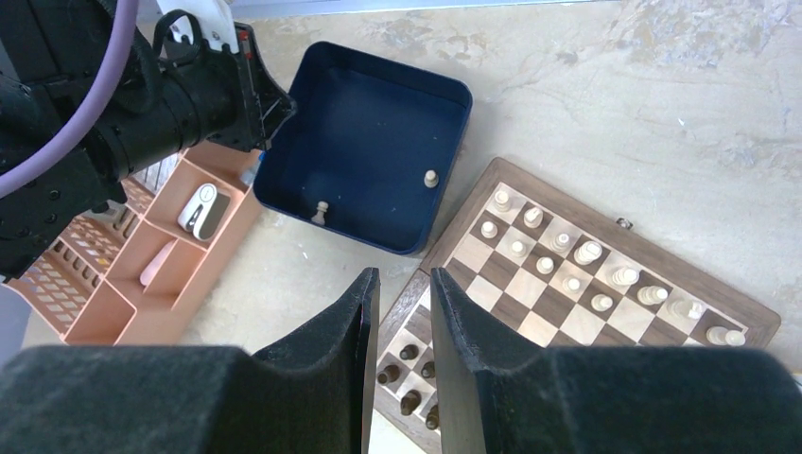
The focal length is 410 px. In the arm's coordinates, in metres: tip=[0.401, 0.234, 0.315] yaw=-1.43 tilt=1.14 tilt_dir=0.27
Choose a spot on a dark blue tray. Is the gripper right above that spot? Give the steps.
Dark blue tray: at (374, 130)
Where the gripper would land: (483, 310)
Gap right in the picture ≈ -0.113 m
Gap up in the picture ≈ 0.207 m
Picture right, in the arm's axes = (cos(yaw), sin(yaw)) = (cos(-1.43), sin(-1.43)) = (0.140, -0.990)
Picture up, in the arm's axes = (-sin(yaw), cos(yaw)) = (0.990, 0.140)
Move = gap right × picture right + gap up × picture up = -0.113 × (0.140, -0.990) + 0.207 × (0.990, 0.140) = (0.189, 0.141) m
New position = tip + move = (0.401, 0.234) + (0.189, 0.141) = (0.590, 0.375) m
Distance to move = √(0.189² + 0.141²) = 0.236 m
Lined up (within 0.02 m)? 0.236 ≥ 0.02, so no
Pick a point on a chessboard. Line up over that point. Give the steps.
Chessboard: at (541, 264)
Where the gripper would land: (483, 310)
Gap right in the picture ≈ 0.059 m
Gap up in the picture ≈ 0.040 m
Picture right, in the arm's axes = (cos(yaw), sin(yaw)) = (cos(-1.43), sin(-1.43)) = (0.140, -0.990)
Picture up, in the arm's axes = (-sin(yaw), cos(yaw)) = (0.990, 0.140)
Move = gap right × picture right + gap up × picture up = 0.059 × (0.140, -0.990) + 0.040 × (0.990, 0.140) = (0.048, -0.053) m
New position = tip + move = (0.401, 0.234) + (0.048, -0.053) = (0.449, 0.181) m
Distance to move = √(0.048² + (-0.053)²) = 0.072 m
Already lined up (within 0.02 m)? 0.072 ≥ 0.02, so no
